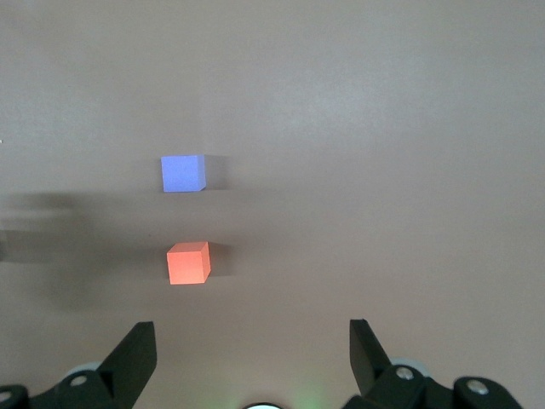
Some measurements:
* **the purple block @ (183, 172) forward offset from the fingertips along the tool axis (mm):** 400
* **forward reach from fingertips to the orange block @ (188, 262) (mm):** 411
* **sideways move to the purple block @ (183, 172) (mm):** 138 to the left
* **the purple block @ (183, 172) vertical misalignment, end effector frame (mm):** 70 up
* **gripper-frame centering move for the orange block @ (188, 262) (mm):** 137 to the left, 89 down
